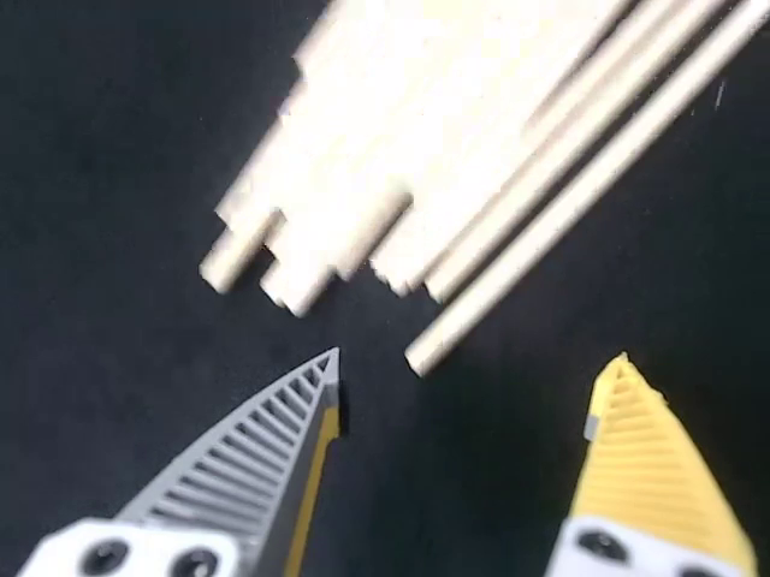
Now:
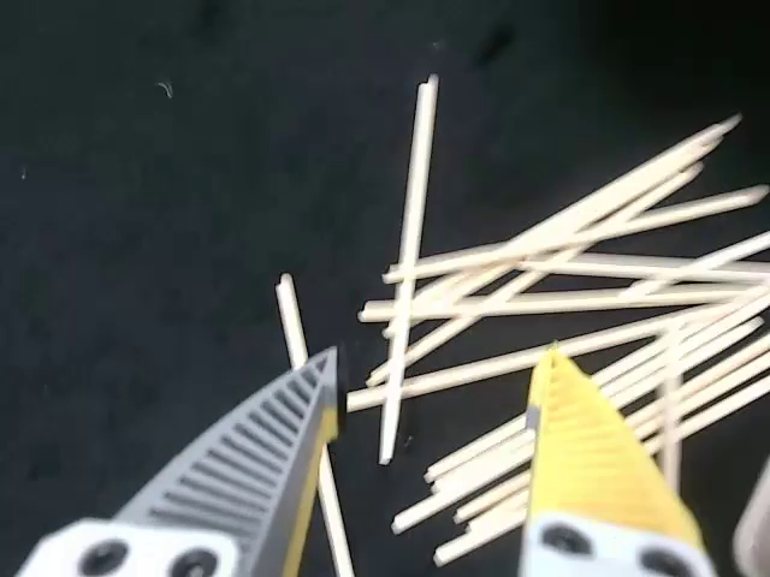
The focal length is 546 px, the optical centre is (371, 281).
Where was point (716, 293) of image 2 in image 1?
out of view
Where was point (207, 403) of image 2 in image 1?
[53, 295]
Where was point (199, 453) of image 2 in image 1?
on the gripper
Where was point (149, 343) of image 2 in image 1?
out of view
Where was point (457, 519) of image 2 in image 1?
[436, 297]
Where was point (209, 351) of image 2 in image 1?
[38, 231]
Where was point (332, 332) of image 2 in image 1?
[182, 135]
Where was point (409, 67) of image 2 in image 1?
out of view
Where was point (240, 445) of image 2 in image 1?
on the gripper
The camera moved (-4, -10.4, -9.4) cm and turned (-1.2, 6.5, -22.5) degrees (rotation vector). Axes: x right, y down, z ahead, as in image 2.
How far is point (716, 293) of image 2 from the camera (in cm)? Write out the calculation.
In image 1: out of view, so can't triangulate
Depth ≈ 27.1 cm
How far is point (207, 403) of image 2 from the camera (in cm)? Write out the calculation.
In image 1: (53, 295)
Lens distortion: small
With the camera's turn undone = (53, 295) rotated by (1.2, -6.5, 22.5) degrees = (-12, 139)
Parallax in y = 139 − 403 = -264 px
Pixels from centre = 139 − 281 = -142 px
Depth = (focal length × move down − pixels from centre × move ahead) ÷ parallax = (546 × (-10.4) − (-142) × (-9.4)) ÷ (-264) = (-5678.4 − 1334.8) ÷ (-264) = -7013.2 ÷ (-264) = 26.6 cm
